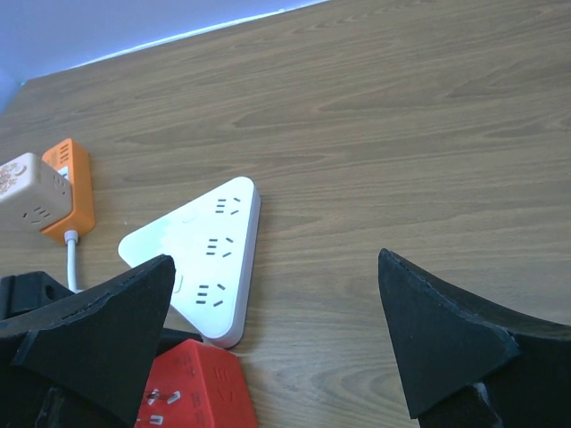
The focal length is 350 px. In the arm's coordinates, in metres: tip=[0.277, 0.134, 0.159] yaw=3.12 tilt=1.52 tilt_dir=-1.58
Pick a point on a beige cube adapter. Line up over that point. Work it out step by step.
Beige cube adapter: at (31, 191)
Where the gripper would land: (344, 351)
Error right in the image ≈ -0.281 m
Error up in the image ≈ 0.158 m
Image right, in the arm's axes = (cos(yaw), sin(yaw)) = (cos(3.12), sin(3.12)) = (-1.000, 0.022)
Image up, in the arm's axes = (-sin(yaw), cos(yaw)) = (-0.022, -1.000)
Move = error right × image right + error up × image up = -0.281 × (-1.000, 0.022) + 0.158 × (-0.022, -1.000) = (0.278, -0.164) m
Target = tip + move = (0.277, 0.134) + (0.278, -0.164) = (0.555, -0.030) m
Length of the move = √(0.278² + (-0.164)²) = 0.323 m
Lined up to begin with (within 0.02 m)? 0.323 ≥ 0.02, so no
